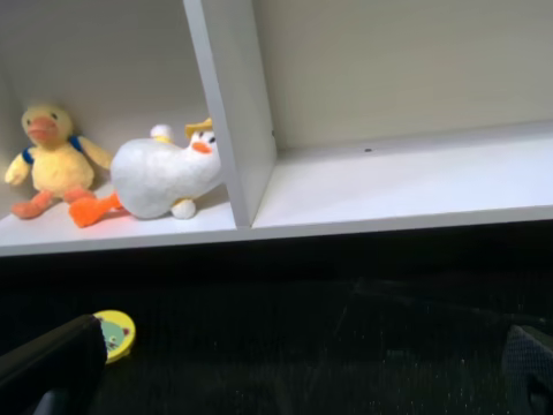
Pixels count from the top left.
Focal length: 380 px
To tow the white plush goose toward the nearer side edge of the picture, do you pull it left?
Yes.

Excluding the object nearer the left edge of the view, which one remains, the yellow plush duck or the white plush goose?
The white plush goose.

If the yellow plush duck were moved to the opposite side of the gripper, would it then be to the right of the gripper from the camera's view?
Yes.

